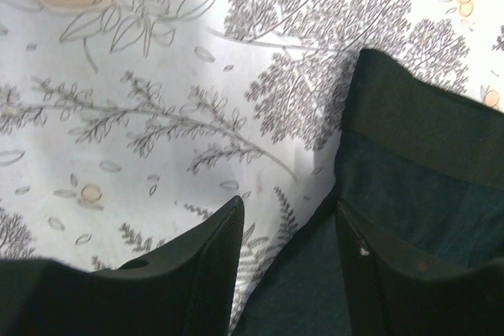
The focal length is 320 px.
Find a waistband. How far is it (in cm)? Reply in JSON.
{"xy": [464, 140], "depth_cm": 17.5}
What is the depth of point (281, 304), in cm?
16.8
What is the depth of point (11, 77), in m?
0.117
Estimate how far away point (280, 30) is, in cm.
14.0
